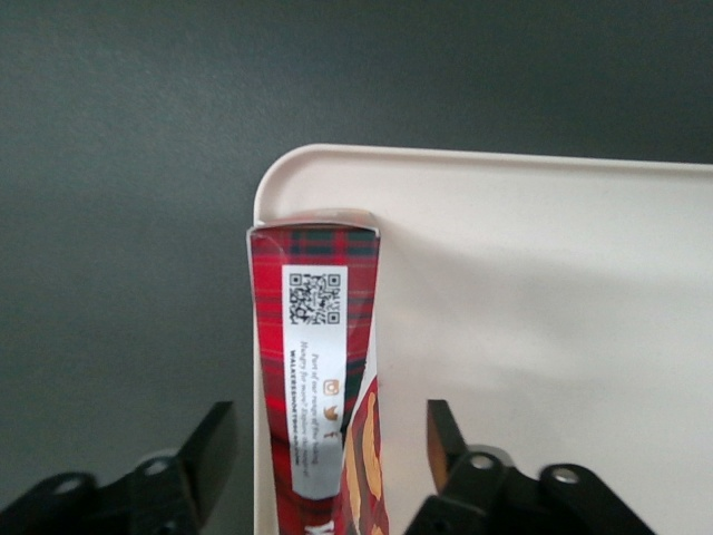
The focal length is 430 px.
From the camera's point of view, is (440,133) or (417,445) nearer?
(440,133)

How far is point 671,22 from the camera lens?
21.5 centimetres

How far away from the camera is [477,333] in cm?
24.1

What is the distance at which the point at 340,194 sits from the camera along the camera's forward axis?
22.8 cm

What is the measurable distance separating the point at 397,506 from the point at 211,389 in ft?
0.434

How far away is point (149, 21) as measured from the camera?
217 mm

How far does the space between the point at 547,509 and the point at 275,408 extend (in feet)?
0.268

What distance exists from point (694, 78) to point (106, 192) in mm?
312

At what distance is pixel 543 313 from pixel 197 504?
0.635 feet

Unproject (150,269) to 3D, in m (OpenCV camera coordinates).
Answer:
(-0.116, -0.002, 0.239)

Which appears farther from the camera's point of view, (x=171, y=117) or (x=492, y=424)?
(x=492, y=424)

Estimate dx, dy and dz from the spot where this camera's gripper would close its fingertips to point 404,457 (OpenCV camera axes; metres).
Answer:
(0.039, 0.057, 0.092)

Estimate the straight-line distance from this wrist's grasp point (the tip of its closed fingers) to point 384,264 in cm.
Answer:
9.5

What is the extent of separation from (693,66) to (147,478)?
0.293m

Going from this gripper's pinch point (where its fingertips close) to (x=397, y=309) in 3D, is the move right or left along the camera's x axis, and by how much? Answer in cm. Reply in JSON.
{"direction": "right", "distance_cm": 3.3}

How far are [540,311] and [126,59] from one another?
256mm

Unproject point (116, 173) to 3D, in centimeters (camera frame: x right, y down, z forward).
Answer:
(-13.0, -5.3, 23.0)

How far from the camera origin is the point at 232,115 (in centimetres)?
22.4

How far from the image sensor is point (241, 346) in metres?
0.246

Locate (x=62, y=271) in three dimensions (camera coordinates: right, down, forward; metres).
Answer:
(-0.165, -0.001, 0.239)

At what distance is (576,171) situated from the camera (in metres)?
0.225

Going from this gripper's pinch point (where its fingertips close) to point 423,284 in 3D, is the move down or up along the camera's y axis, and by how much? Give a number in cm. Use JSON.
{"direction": "up", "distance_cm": 4.6}

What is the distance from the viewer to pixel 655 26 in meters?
0.215

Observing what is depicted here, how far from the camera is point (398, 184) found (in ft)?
0.745
